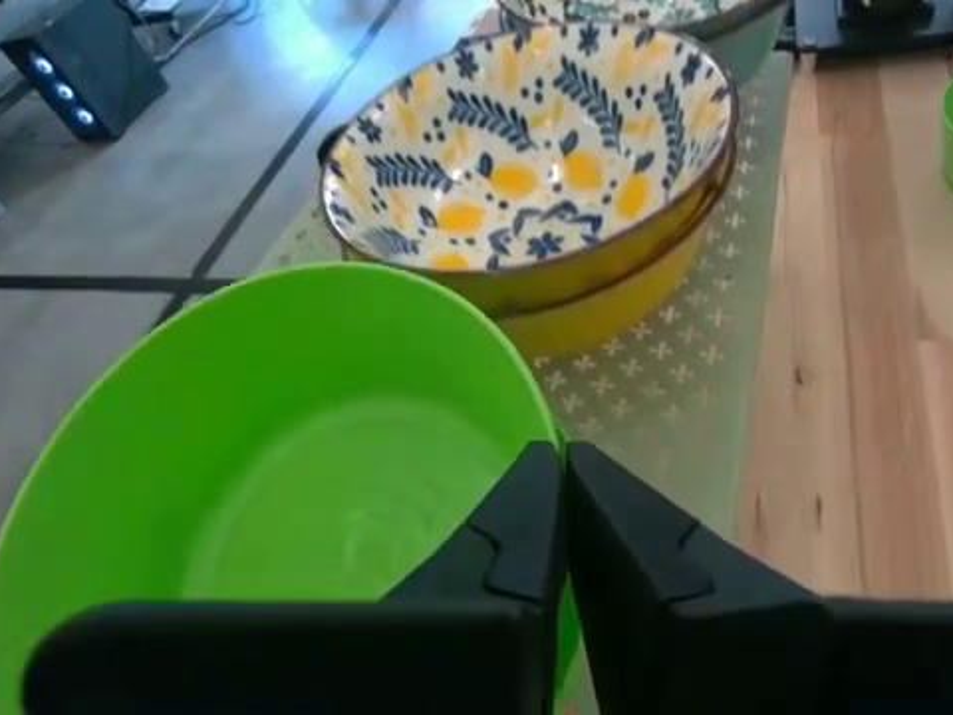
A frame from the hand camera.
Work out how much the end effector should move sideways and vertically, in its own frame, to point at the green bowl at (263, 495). 2.7 inches left, then 1.1 inches down
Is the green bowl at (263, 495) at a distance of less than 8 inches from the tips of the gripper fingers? Yes
